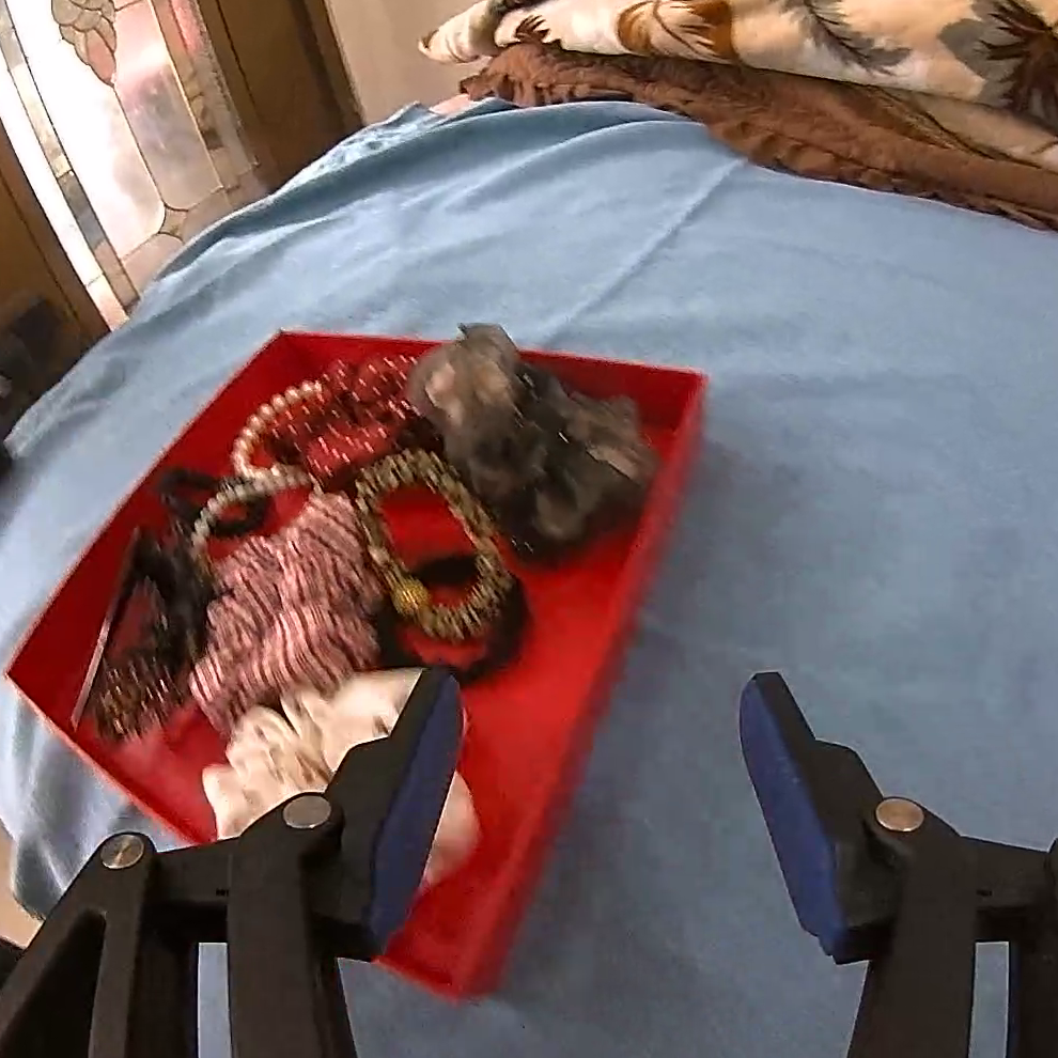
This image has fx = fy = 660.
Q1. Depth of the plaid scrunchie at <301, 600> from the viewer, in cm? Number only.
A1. 20.5

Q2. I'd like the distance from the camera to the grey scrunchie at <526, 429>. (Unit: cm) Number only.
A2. 22.8

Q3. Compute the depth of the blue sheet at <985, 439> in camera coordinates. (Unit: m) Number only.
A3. 0.262

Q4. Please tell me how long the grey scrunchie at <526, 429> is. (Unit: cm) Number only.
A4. 9.4

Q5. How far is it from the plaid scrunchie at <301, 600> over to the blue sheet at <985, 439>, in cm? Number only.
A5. 28.9

